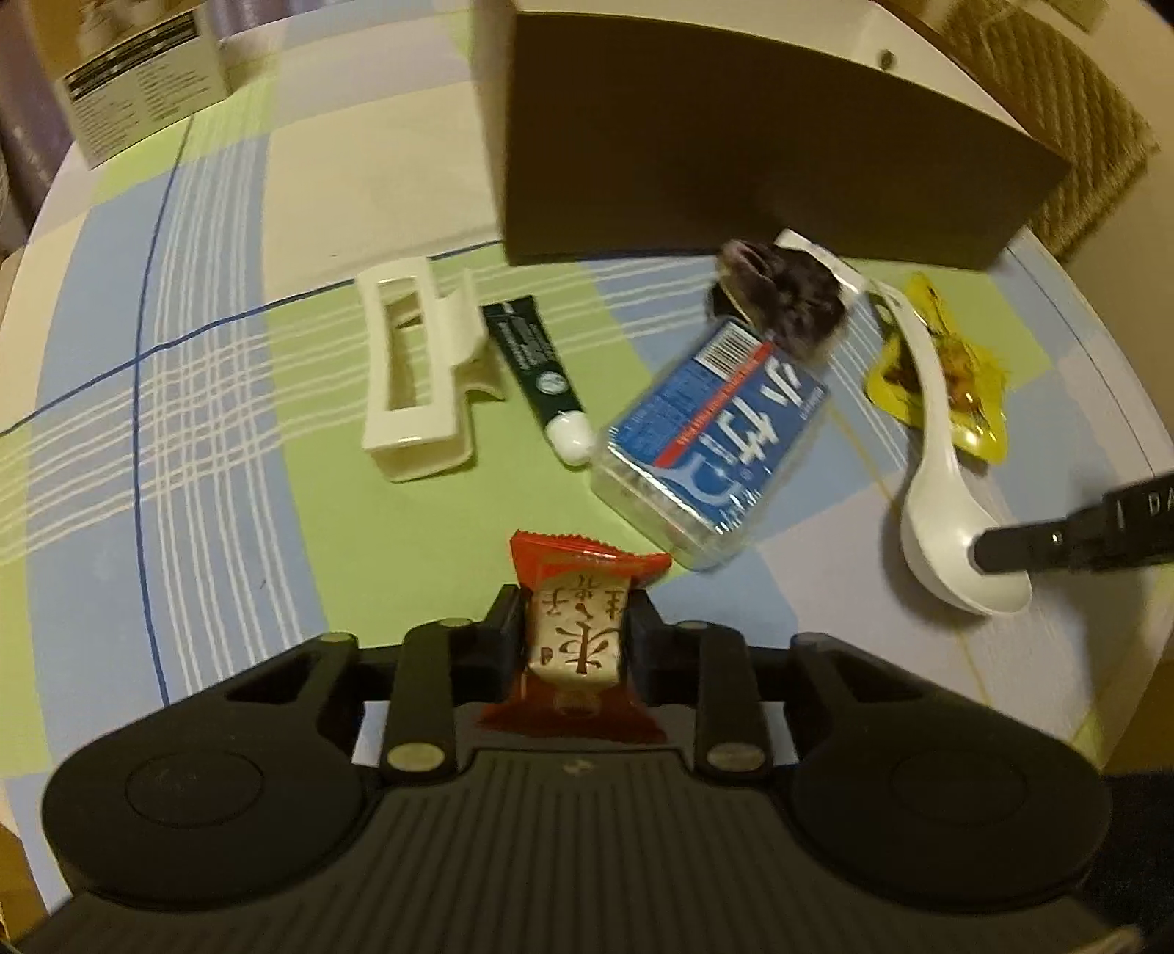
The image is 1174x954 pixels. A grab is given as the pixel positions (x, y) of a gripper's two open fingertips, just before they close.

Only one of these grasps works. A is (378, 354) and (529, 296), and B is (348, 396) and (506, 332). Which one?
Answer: B

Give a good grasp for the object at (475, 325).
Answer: [[347, 377], [512, 346]]

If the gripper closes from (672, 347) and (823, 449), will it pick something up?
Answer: Yes

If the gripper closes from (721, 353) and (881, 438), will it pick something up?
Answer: No

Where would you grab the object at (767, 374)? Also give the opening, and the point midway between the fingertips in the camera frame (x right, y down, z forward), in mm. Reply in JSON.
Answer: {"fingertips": [[659, 344], [831, 449]], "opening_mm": 81, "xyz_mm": [67, -28, 208]}

